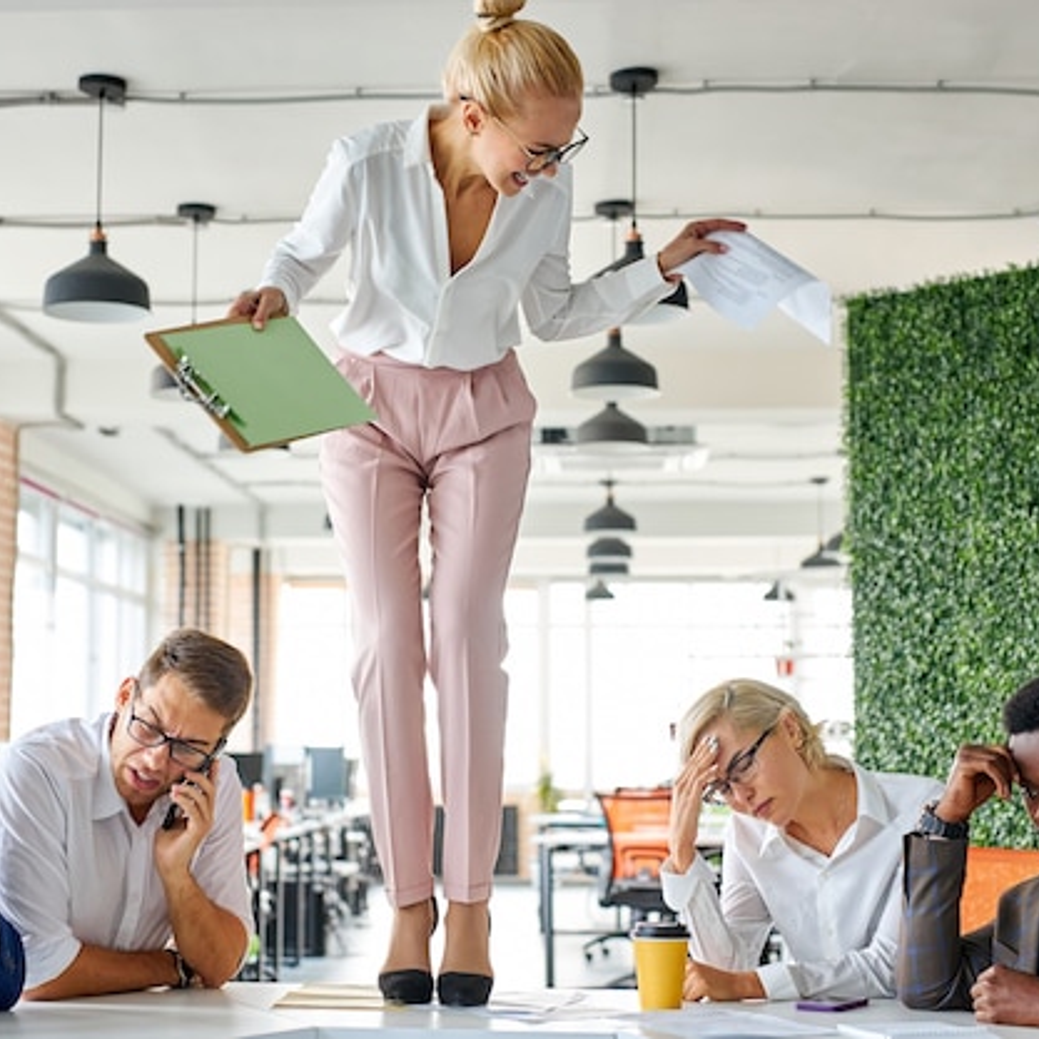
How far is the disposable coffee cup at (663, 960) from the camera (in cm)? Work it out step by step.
Endpoints: (658, 920), (664, 1010)
True size ≈ 11.8 cm
Apparent size = √((664 - 658)² + (1010 - 920)²) = 90 px
Focal length ≈ 1870 px
Distance from the camera = focal length · true size / apparent size = 1870 · 11.8 / 90 = 245.2 cm
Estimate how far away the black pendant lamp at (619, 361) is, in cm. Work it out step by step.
Endpoints: (571, 375), (659, 375)
True size ≈ 35.3 cm
Apparent size = 659 - 571 = 88 px
Distance from the camera = focal length · true size / apparent size = 1870 · 35.3 / 88 = 750.1 cm
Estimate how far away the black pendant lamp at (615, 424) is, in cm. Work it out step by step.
Endpoints: (573, 432), (648, 432)
True size ≈ 35.5 cm
Apparent size = 648 - 573 = 75 px
Distance from the camera = focal length · true size / apparent size = 1870 · 35.5 / 75 = 885.1 cm
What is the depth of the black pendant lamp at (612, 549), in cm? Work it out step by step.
Endpoints: (586, 550), (632, 550)
True size ≈ 36.1 cm
Apparent size = 632 - 586 = 46 px
Distance from the camera = focal length · true size / apparent size = 1870 · 36.1 / 46 = 1467.5 cm
